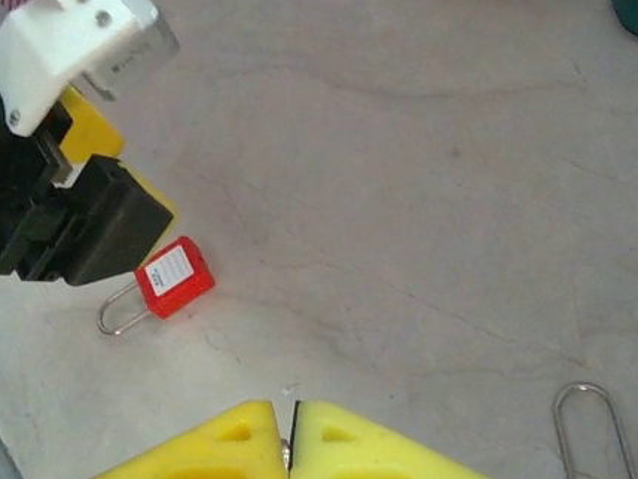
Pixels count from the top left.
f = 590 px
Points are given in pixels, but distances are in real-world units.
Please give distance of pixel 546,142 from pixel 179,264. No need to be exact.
About 25 centimeters apart.
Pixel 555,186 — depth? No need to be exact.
Looks like 36 centimeters.
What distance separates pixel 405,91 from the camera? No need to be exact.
I'd estimate 43 centimeters.
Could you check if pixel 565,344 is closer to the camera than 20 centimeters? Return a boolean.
False
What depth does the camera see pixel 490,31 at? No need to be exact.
The camera is 43 centimeters from pixel 490,31.
